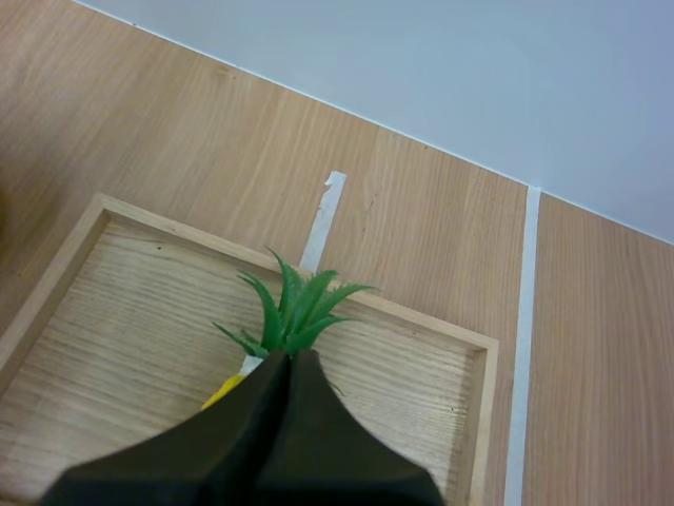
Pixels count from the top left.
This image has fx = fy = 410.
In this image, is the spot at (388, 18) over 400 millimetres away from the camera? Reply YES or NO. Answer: NO
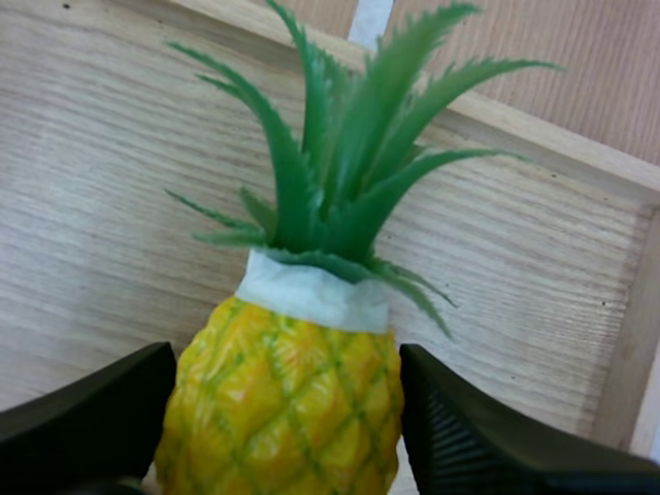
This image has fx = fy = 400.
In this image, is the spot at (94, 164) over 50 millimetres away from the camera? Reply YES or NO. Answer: YES
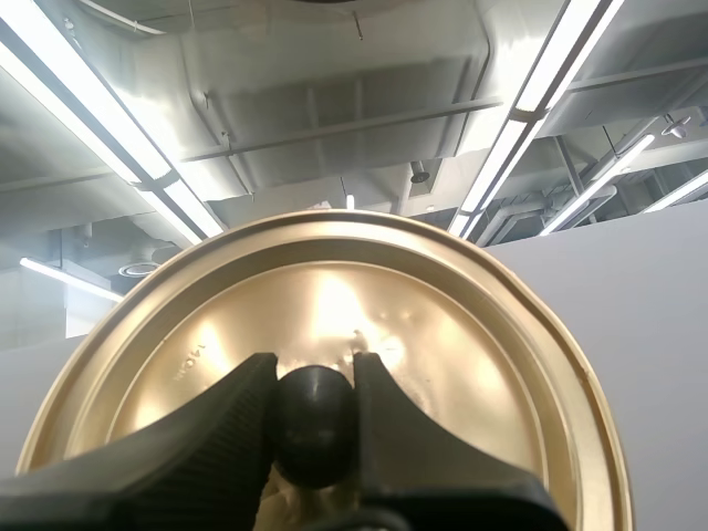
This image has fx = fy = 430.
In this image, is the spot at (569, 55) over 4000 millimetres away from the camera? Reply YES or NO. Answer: NO
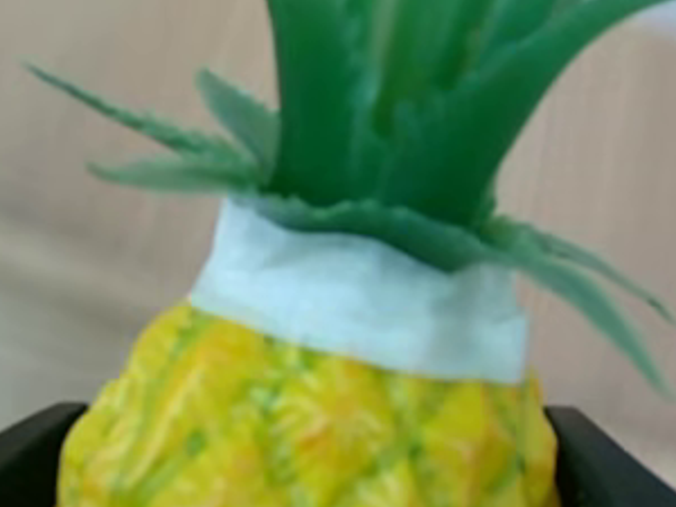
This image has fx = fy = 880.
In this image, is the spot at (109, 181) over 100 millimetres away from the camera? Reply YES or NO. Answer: YES
